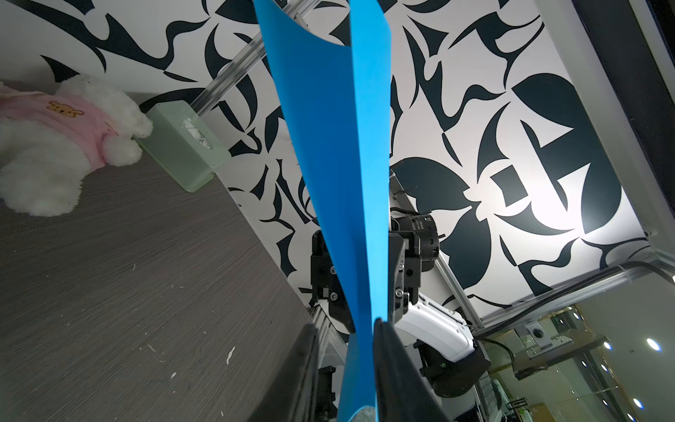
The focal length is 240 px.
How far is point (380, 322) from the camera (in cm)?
9.0
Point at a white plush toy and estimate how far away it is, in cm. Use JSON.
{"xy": [66, 132], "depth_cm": 36.4}
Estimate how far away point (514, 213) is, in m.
0.67
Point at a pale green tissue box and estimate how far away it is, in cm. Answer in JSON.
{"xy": [184, 145], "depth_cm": 57.3}
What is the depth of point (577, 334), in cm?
60.8
